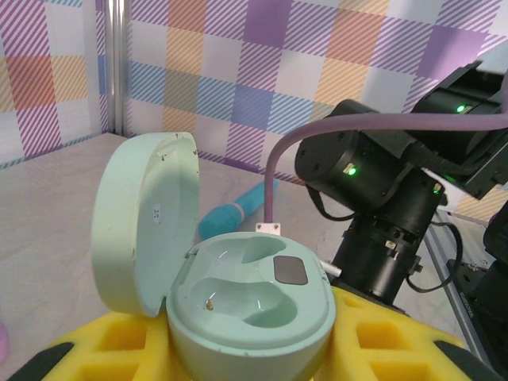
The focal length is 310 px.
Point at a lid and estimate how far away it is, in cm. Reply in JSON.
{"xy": [147, 202], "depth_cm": 7.7}
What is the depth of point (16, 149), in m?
0.562
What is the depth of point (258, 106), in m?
0.701
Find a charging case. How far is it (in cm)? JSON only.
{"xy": [246, 298], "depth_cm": 7.6}
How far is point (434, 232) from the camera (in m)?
0.575
